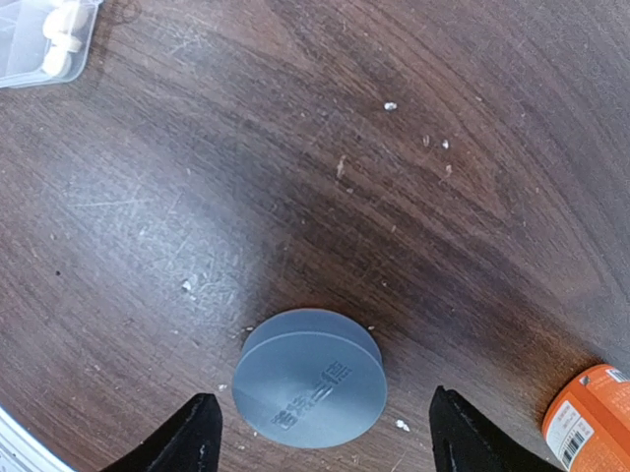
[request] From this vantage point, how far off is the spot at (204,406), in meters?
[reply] About 0.084 meters
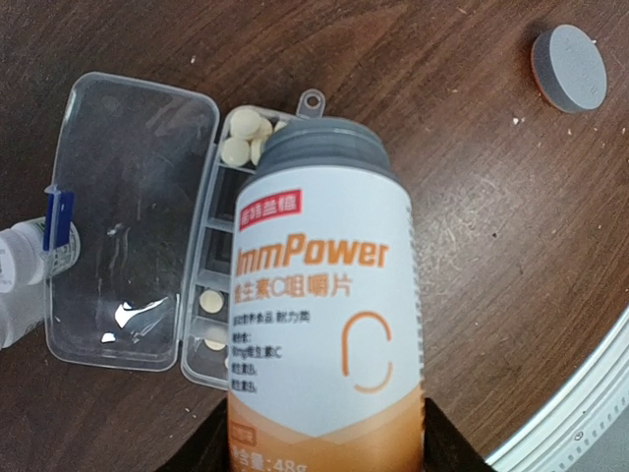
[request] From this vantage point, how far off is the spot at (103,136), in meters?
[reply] About 0.132 meters
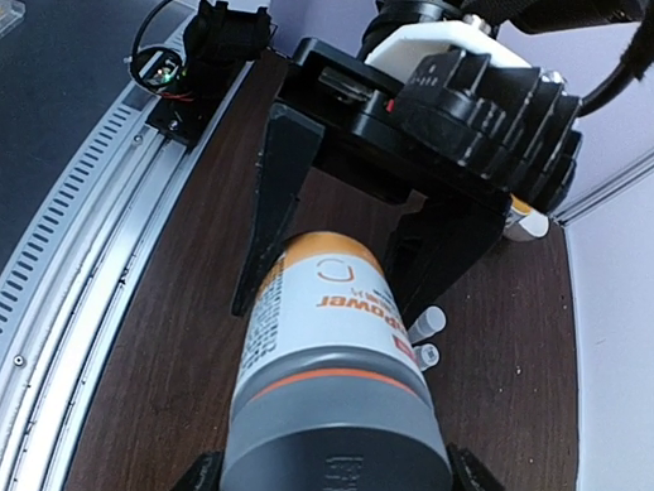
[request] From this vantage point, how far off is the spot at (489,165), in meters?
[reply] About 0.075 meters
